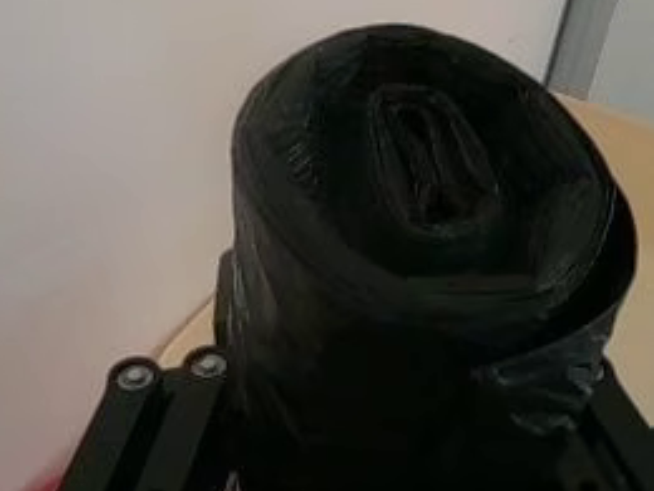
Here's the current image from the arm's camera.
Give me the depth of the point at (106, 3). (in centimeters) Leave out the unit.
25.7
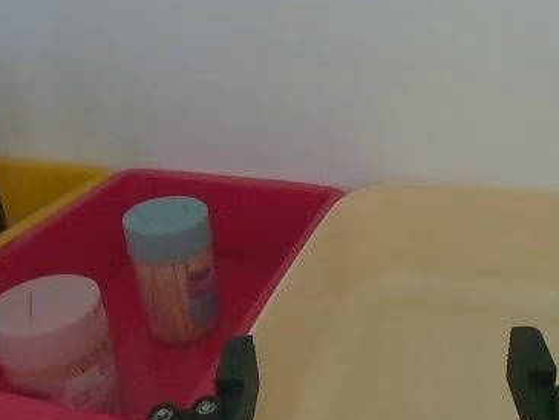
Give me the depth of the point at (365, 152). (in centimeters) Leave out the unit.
41.4
